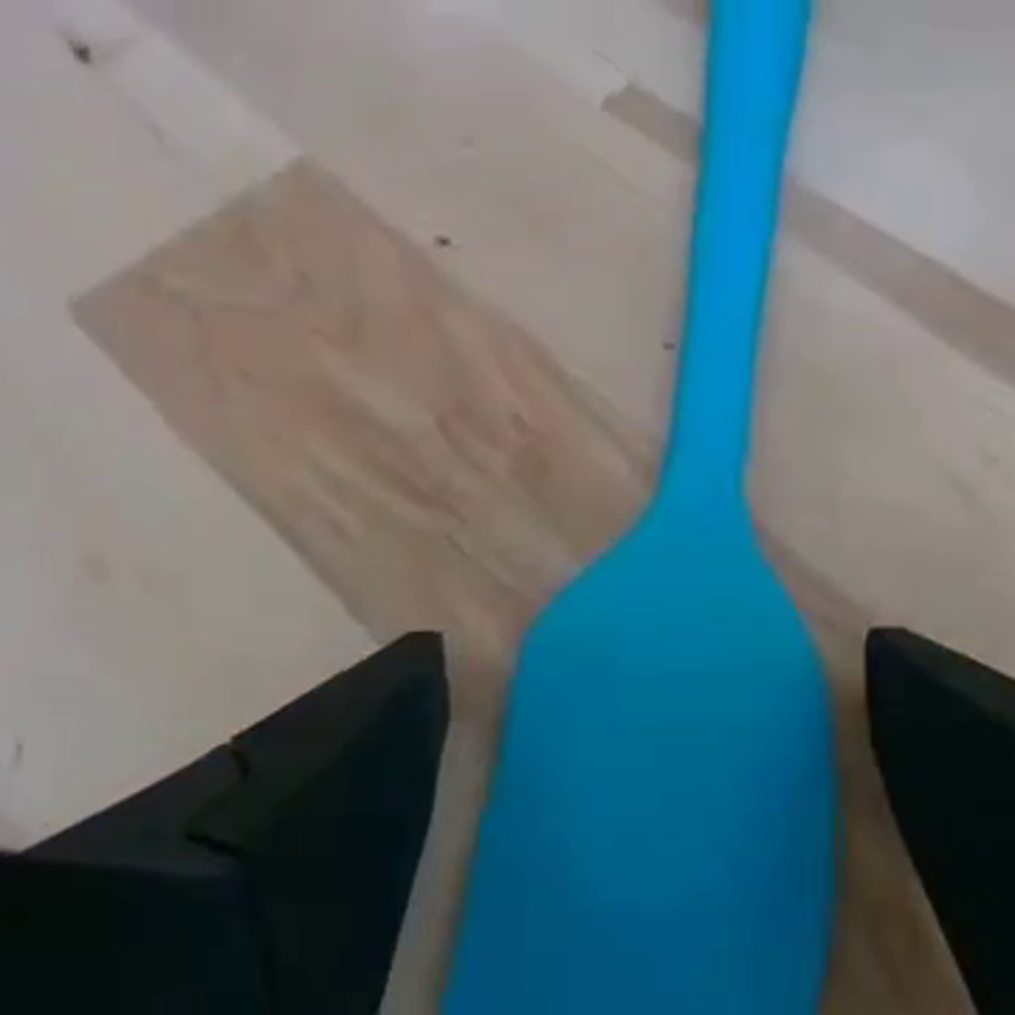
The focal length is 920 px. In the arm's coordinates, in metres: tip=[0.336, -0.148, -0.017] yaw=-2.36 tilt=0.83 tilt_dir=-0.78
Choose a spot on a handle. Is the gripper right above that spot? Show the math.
Handle: at (768, 74)
Where the gripper would land: (659, 678)
Gap right in the picture ≈ 0.022 m
Gap up in the picture ≈ 0.100 m
Picture right, in the arm's axes = (cos(yaw), sin(yaw)) = (cos(-2.36), sin(-2.36)) = (-0.710, -0.704)
Picture up, in the arm's axes = (-sin(yaw), cos(yaw)) = (0.704, -0.710)
Move = gap right × picture right + gap up × picture up = 0.022 × (-0.710, -0.704) + 0.100 × (0.704, -0.710) = (0.055, -0.086) m
New position = tip + move = (0.336, -0.148) + (0.055, -0.086) = (0.391, -0.234) m
Distance to move = √(0.055² + (-0.086)²) = 0.102 m
Lined up (within 0.02 m)? 0.102 ≥ 0.02, so no
